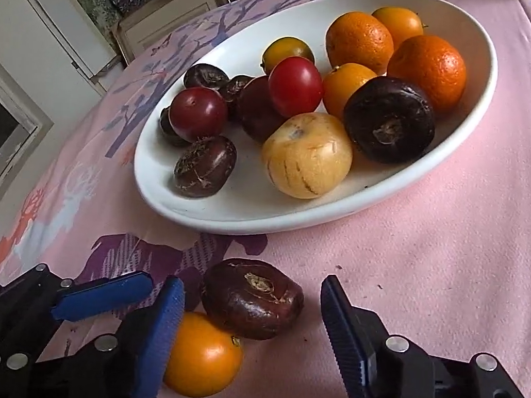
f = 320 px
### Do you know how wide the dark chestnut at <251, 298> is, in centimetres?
It measures about 4.1 centimetres.

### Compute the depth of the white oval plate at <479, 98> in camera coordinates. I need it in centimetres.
10.4 centimetres or so.

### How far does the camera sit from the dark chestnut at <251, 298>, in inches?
Looks like 4.5 inches.

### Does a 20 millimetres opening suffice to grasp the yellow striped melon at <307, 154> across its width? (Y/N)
N.

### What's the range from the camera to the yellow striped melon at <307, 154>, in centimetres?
About 13.0 centimetres from the camera.

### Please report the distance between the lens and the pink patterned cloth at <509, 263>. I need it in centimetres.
Depth: 9.3 centimetres.

